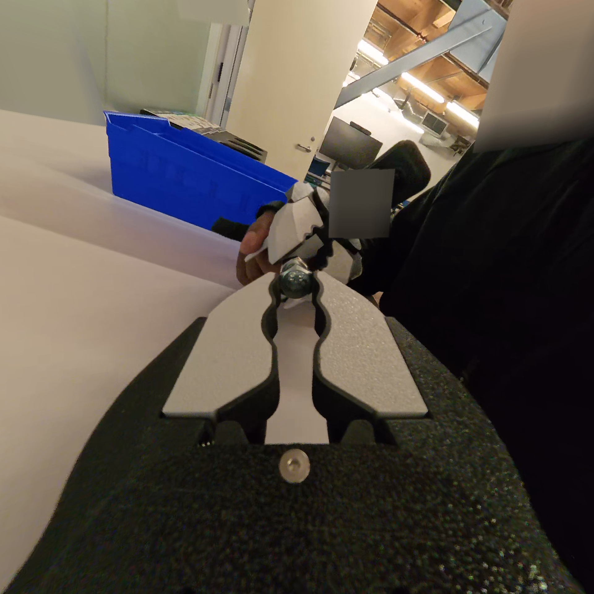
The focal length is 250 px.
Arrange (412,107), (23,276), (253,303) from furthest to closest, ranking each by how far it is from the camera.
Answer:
(412,107) > (23,276) > (253,303)

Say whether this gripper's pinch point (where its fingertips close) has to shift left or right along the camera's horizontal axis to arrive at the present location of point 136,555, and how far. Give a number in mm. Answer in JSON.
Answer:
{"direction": "left", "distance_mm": 25}

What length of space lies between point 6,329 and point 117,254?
12.2 centimetres

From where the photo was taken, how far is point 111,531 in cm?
4.1

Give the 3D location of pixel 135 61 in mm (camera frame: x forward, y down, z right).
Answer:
(870, -821, -562)

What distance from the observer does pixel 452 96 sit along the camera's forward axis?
182.34 inches

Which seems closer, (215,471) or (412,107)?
(215,471)

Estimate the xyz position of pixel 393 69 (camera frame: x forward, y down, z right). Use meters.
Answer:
(2.645, -2.415, 1.019)

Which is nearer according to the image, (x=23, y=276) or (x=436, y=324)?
(x=23, y=276)

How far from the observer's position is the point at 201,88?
5.250ft

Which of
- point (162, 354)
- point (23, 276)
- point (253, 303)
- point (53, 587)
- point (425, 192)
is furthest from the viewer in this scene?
point (425, 192)

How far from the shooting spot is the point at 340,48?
2.166 m

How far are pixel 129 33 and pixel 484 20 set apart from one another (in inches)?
138.60

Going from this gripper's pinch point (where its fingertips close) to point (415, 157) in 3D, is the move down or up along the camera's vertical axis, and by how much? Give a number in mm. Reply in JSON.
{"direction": "up", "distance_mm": 104}

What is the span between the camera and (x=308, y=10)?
2.044 meters

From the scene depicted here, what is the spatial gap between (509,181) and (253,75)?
9.251 ft

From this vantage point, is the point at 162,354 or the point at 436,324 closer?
the point at 162,354

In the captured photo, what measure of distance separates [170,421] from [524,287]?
271mm

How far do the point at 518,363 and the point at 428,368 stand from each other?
0.617 feet

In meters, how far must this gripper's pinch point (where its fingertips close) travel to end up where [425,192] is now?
0.325

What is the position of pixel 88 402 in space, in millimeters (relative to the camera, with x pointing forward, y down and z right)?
(143, 60, -120)

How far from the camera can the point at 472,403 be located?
67 mm

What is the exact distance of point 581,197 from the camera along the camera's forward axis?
0.197 metres

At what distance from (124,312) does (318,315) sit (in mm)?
182

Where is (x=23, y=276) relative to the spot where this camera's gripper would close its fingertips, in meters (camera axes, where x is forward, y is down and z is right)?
(0.048, -0.006, -0.211)

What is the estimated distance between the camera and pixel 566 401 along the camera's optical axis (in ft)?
0.555

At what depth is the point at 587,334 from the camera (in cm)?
16.7
